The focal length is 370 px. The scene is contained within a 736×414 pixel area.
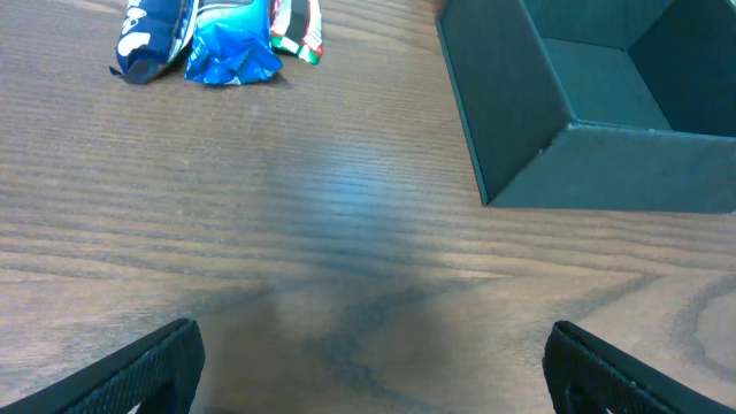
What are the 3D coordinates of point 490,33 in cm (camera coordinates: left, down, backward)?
(-7.5, -10.9, -23.3)

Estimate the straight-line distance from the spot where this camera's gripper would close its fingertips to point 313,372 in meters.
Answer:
0.086

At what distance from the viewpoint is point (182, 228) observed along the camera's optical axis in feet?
0.605

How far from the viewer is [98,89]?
0.695ft

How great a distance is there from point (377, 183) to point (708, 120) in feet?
0.865

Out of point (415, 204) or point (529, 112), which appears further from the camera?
point (415, 204)

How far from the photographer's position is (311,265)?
190mm

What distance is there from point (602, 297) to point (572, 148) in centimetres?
9.7

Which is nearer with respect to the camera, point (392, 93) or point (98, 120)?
point (98, 120)

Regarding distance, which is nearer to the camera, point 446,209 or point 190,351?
point 190,351

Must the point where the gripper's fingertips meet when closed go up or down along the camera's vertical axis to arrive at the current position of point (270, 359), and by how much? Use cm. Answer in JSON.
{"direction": "down", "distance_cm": 3.4}

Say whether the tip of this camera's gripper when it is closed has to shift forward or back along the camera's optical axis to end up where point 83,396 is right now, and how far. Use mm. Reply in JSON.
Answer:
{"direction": "back", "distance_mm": 36}

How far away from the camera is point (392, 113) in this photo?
0.828 feet

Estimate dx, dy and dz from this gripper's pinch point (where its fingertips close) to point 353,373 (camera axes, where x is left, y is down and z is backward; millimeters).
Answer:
(7, 42, -75)

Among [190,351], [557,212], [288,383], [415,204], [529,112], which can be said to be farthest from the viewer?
[557,212]

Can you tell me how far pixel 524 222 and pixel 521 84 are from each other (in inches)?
3.29

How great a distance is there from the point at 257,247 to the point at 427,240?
92 millimetres

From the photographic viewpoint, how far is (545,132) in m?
0.182

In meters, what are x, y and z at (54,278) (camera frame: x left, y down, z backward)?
(0.139, 0.031, -0.162)

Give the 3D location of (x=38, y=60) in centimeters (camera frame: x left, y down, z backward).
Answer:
(19.1, -8.5, -21.2)

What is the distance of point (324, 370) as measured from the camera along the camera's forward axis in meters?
0.168

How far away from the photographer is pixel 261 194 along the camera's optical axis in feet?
0.664

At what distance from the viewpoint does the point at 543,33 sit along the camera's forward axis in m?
0.331

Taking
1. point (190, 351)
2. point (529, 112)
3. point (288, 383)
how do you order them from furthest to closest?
1. point (529, 112)
2. point (288, 383)
3. point (190, 351)

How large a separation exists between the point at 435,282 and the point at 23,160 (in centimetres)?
21.7

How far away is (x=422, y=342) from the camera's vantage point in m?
0.184

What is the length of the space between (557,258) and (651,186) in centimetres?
7.4
